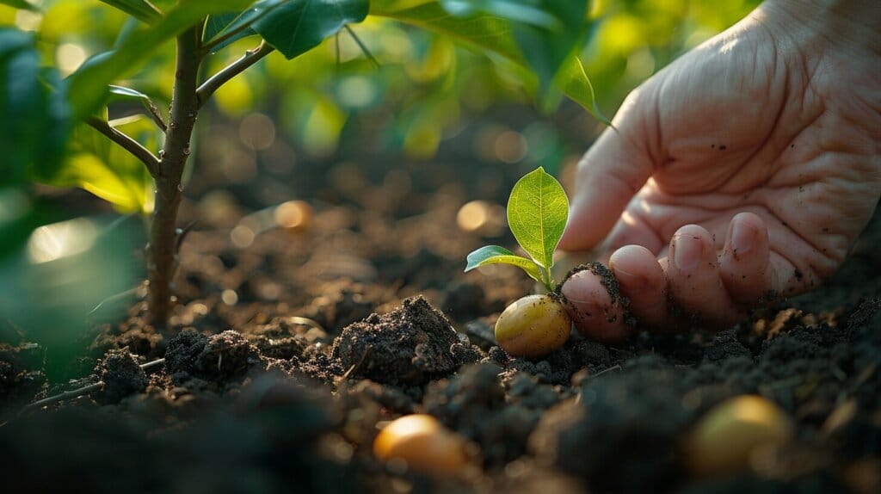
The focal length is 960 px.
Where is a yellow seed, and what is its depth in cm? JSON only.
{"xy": [736, 434], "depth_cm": 27.1}
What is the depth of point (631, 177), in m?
0.463
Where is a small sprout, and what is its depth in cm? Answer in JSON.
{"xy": [539, 243], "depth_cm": 39.7}
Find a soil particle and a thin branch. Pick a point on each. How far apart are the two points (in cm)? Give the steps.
Soil particle: at (400, 345), depth ≈ 37.3 cm
Thin branch: at (83, 390), depth ≈ 35.9 cm
Gap in the image plane ≈ 11.9 cm
Depth gap = 37.3 − 35.9 = 1.4 cm
Straight-line distance = √(gap in the image plane² + depth gap²) = √(11.9² + 1.4²) = 12.0 cm
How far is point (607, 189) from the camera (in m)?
0.462
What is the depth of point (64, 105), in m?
0.314
